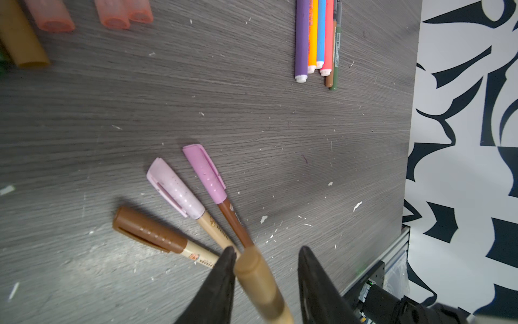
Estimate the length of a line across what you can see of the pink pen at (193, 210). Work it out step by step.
Actual size ~ 1.8 cm
Edges: (186, 217), (201, 204)
Size in pixels = sqrt((201 - 186)**2 + (217 - 204)**2) = 20 px
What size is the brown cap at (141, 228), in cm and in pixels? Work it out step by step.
Actual size ~ 5.7 cm
Edges: (115, 215), (183, 249)
Size in pixels = sqrt((183 - 115)**2 + (249 - 215)**2) = 76 px
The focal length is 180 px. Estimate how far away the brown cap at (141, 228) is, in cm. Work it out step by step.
Depth = focal length * actual size / size in pixels = 180 * 5.7 / 76 = 13.5 cm
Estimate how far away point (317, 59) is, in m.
0.231
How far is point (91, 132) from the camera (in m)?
0.122
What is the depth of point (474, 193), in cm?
47.0
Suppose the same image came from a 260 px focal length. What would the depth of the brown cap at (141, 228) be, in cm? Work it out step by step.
Depth = focal length * actual size / size in pixels = 260 * 5.7 / 76 = 19.5 cm
